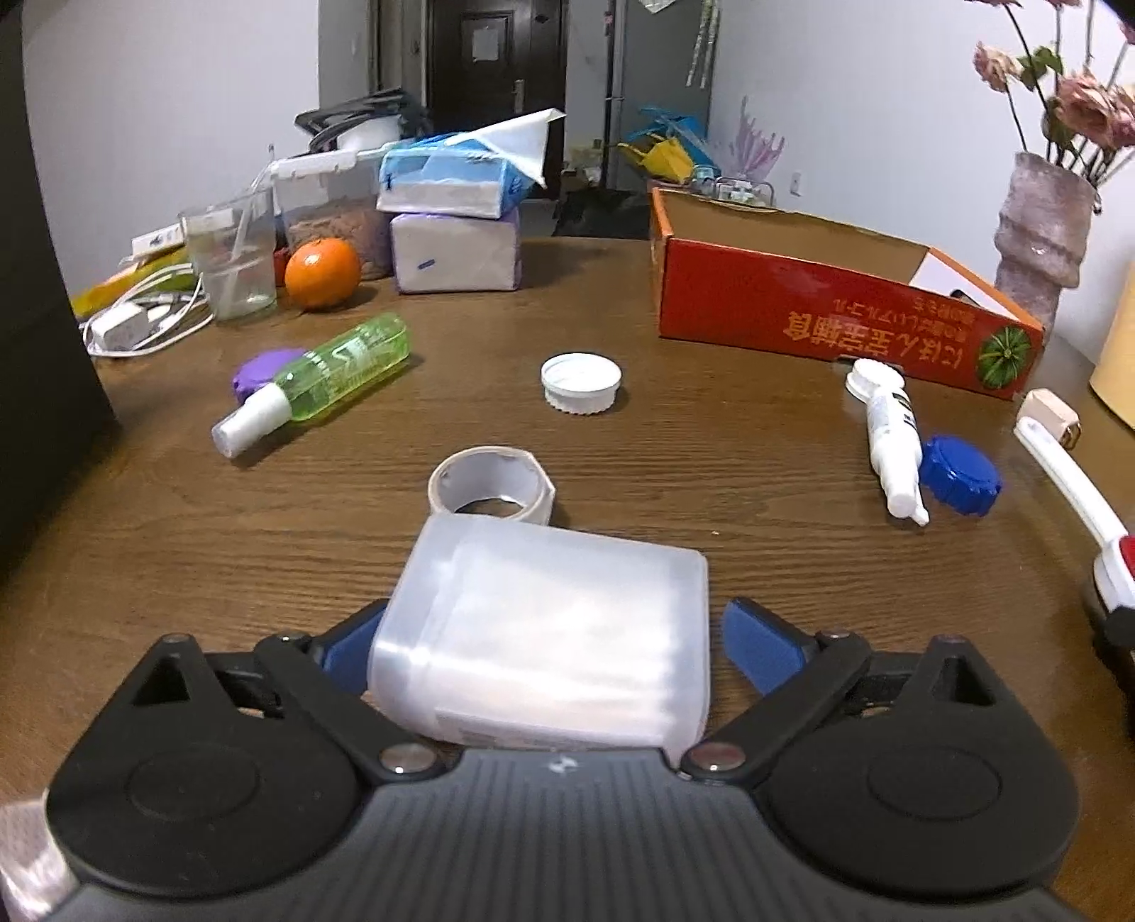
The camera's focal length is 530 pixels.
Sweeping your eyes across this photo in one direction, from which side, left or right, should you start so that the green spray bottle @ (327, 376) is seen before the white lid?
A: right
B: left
B
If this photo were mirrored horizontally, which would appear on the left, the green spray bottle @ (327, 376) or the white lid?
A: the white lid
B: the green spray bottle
A
